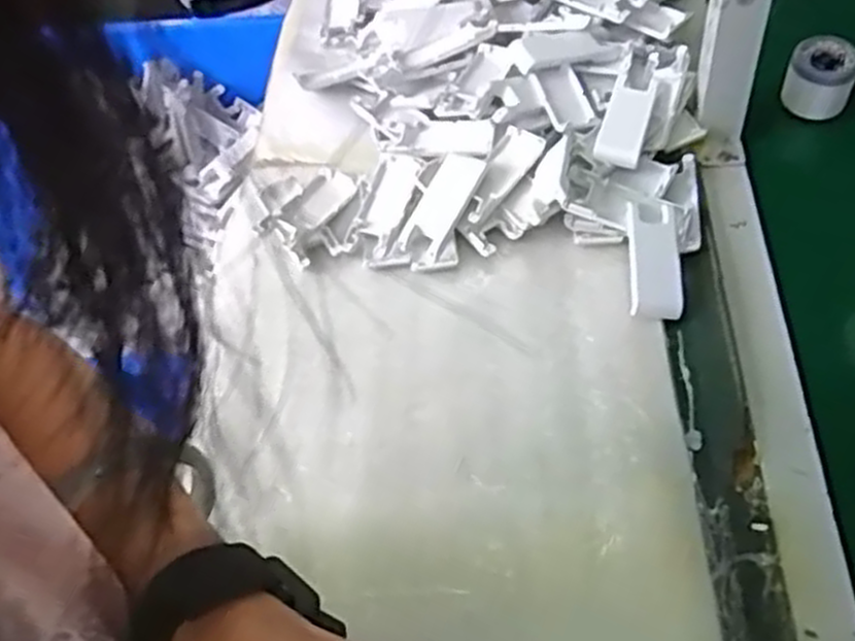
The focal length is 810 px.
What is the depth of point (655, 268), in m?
0.637
